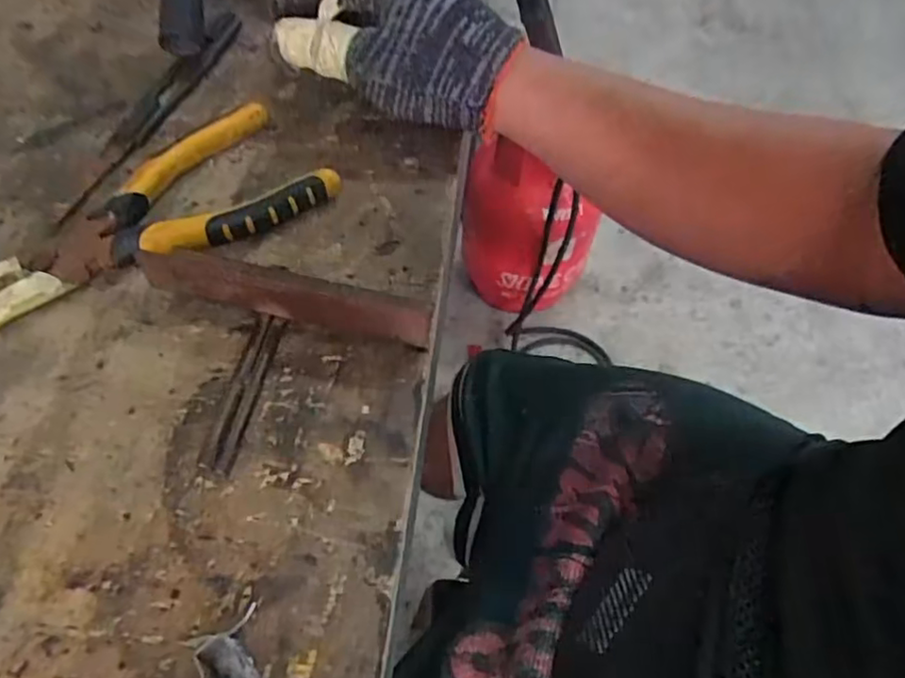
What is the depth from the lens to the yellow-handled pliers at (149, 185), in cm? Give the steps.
Edge pixels: (33, 266), (340, 181)
Real span parallel to the image plane ~ 15.8 cm
Apparent span = sqrt((340 - 33)**2 + (266 - 181)**2) = 319 px
Focal length ~ 650 px
Distance from the camera = focal length * real span / apparent span = 650 * 15.8 / 319 = 32.2 cm
